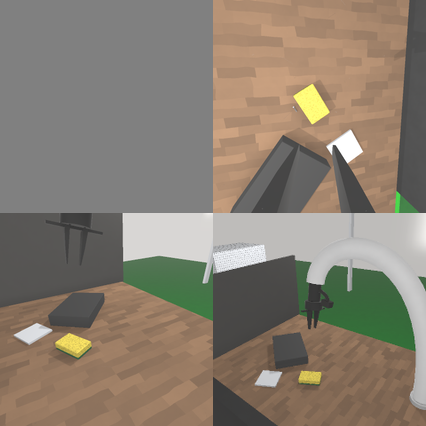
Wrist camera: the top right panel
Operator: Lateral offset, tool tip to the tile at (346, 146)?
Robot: 9.7 cm to the right, approximately.
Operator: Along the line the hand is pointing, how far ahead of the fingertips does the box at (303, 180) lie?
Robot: It's 18.4 cm.
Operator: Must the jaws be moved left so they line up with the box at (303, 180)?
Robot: yes
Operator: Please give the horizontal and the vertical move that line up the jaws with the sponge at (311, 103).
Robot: Approximately 1.5 cm to the left and 0.1 cm up.
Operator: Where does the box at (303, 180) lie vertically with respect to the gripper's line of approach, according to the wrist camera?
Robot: It's 20.8 cm down.
